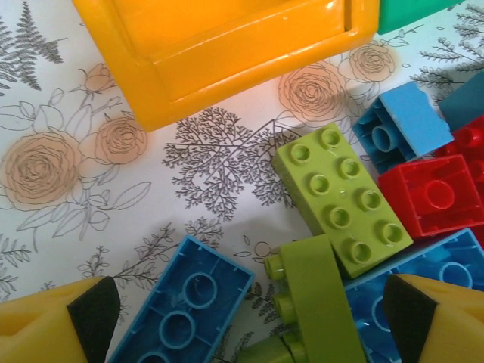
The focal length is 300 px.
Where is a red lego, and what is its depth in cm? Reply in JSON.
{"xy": [432, 196], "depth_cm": 12.8}
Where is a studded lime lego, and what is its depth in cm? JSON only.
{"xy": [340, 202], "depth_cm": 12.7}
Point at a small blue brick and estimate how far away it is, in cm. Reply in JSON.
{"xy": [452, 259], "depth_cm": 12.6}
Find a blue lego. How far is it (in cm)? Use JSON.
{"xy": [178, 327], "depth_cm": 11.4}
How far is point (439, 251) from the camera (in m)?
0.125
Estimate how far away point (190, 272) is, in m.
0.119
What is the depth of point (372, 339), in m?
0.115
